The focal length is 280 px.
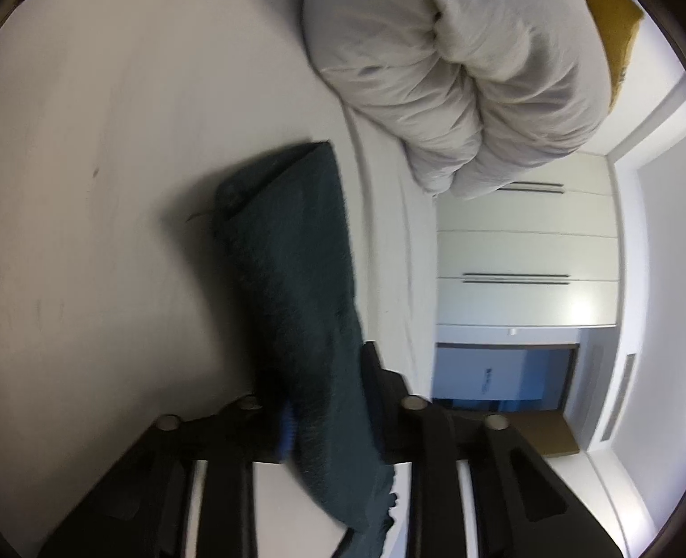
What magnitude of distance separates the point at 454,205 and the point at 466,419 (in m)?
2.573

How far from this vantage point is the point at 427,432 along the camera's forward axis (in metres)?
0.066

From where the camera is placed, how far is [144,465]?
0.151 feet

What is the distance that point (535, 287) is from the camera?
82.85 inches

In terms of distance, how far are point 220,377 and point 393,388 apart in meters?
0.065

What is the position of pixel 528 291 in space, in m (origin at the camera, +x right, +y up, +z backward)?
(1.709, -0.113, -2.138)

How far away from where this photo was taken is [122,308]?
0.059 m

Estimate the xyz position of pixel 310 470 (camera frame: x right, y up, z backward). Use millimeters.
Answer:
(-19, -116, -138)

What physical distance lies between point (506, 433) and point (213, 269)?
112 millimetres

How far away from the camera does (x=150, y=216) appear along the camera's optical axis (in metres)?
0.067

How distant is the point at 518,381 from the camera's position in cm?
291.0

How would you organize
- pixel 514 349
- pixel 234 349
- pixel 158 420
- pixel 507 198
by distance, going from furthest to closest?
pixel 514 349
pixel 507 198
pixel 234 349
pixel 158 420

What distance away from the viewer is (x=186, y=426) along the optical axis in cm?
6.4

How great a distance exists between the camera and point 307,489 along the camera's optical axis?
153 millimetres

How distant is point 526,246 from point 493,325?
2.593 ft

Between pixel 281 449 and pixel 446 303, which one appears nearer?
pixel 281 449

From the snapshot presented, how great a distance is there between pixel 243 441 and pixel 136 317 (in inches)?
1.86

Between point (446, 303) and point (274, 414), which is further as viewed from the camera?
point (446, 303)

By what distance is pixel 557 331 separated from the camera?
2353 mm

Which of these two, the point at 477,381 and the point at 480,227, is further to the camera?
the point at 477,381

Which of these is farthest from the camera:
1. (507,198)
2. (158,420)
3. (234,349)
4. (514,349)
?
(514,349)

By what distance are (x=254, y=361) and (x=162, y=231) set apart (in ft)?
0.224

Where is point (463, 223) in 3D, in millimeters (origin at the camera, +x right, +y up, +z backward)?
(1101, 508, -2326)
